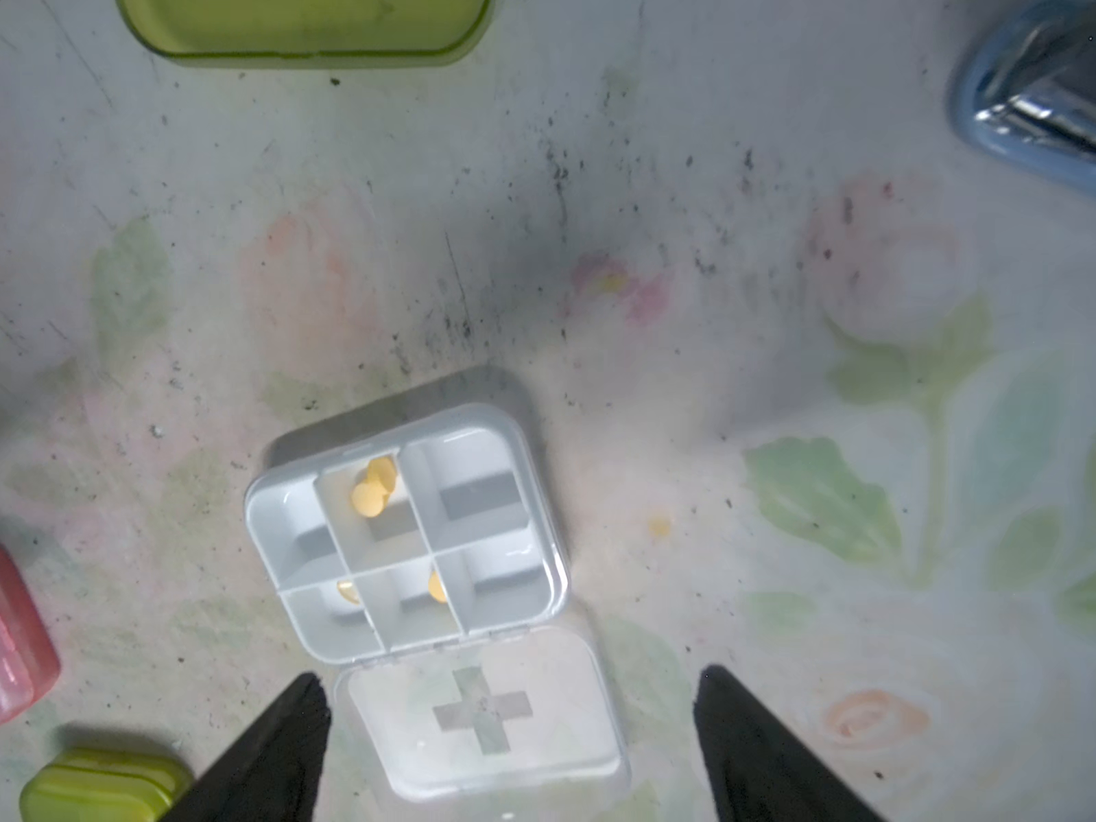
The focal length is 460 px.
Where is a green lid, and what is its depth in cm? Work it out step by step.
Position in the image: (290, 31)
Edge pixels: (134, 32), (482, 32)
Apparent size = 482 - 134 = 348 px
Real size ≈ 9.4 cm
Distance = focal length · real size / apparent size = 460 · 9.4 / 348 = 12.4 cm
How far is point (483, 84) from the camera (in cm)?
12.4
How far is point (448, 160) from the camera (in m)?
0.130
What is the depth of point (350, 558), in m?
0.151
